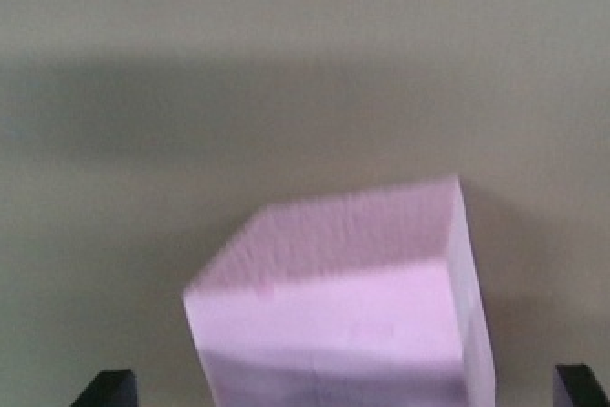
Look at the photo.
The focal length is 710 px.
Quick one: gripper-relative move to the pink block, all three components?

Looks like 0mm to the left, 22mm up and 25mm back.

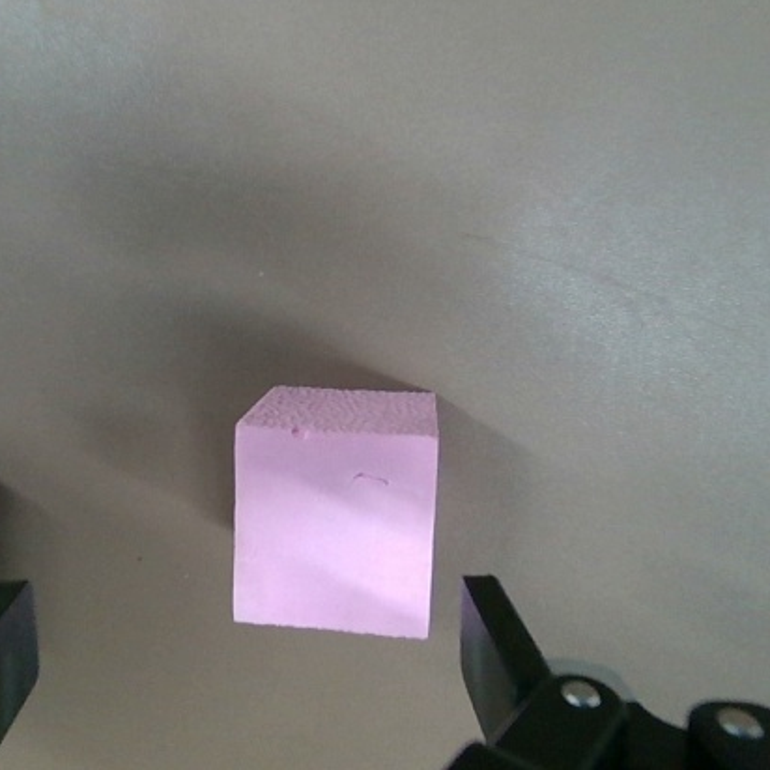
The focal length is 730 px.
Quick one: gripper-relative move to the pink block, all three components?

Looks like 23mm to the right, 12mm up and 52mm forward.

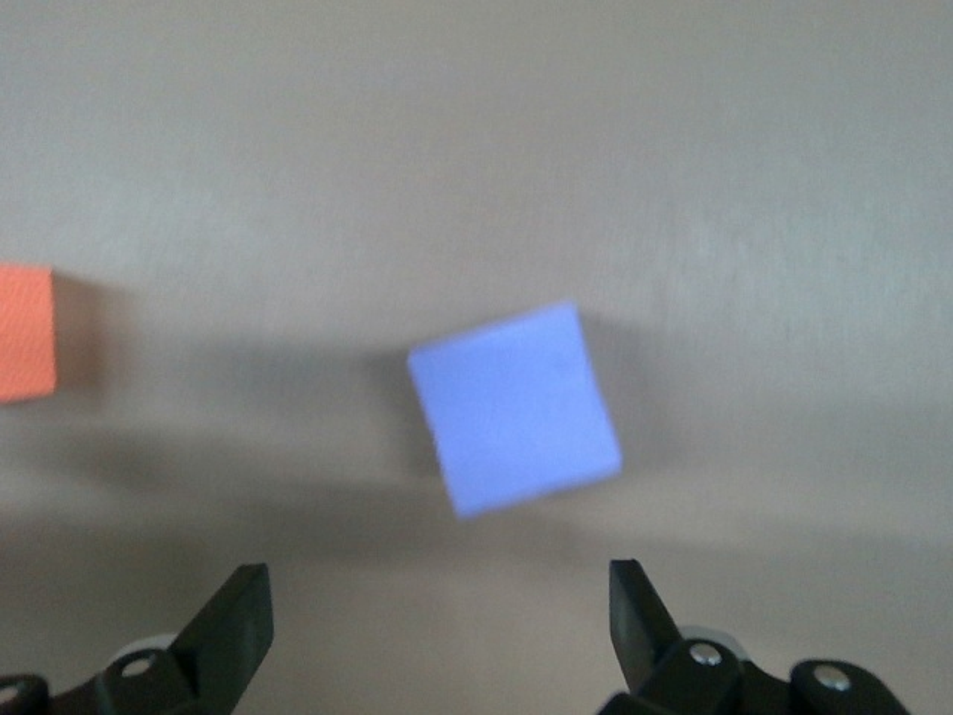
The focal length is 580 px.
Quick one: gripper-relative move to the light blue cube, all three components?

Looks like 22mm to the right, 41mm up and 25mm forward.

